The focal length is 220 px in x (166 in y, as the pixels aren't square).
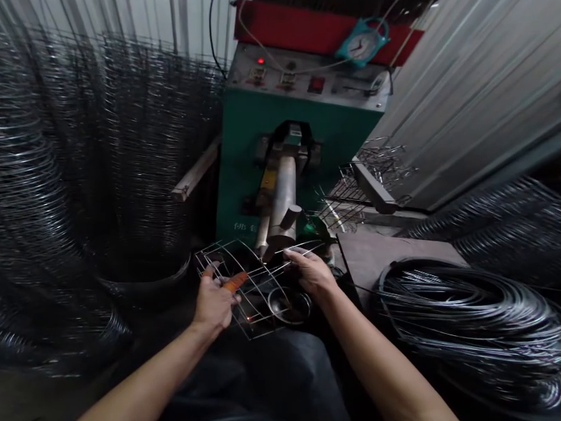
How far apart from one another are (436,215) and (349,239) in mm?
822

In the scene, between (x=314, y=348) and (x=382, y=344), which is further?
(x=314, y=348)

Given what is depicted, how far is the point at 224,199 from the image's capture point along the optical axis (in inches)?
29.36

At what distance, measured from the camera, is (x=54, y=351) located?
0.619 metres

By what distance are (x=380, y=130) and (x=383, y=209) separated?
90.7 centimetres

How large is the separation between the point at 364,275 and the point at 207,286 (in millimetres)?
525

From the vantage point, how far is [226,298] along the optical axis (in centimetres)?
32.7

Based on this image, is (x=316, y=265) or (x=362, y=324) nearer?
(x=362, y=324)

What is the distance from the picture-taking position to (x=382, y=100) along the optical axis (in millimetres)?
505

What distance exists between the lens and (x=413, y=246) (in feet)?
2.914

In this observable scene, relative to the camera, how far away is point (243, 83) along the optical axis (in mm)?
458

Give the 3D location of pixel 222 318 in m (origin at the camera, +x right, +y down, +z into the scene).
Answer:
(-0.087, 0.213, 0.317)

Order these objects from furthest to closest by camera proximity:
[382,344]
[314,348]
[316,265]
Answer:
[314,348]
[316,265]
[382,344]

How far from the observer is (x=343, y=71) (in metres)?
0.489

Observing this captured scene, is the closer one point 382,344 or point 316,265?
point 382,344

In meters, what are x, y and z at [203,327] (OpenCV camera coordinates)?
(-0.108, 0.217, 0.295)

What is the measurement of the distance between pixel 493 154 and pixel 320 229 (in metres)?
1.149

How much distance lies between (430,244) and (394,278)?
378 mm

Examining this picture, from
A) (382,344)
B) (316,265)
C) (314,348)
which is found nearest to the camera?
(382,344)

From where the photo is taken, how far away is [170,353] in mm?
267

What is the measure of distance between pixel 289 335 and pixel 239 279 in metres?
0.241

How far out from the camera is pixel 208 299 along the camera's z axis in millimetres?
324

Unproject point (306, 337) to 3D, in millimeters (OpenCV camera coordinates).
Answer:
(51, 357, 477)
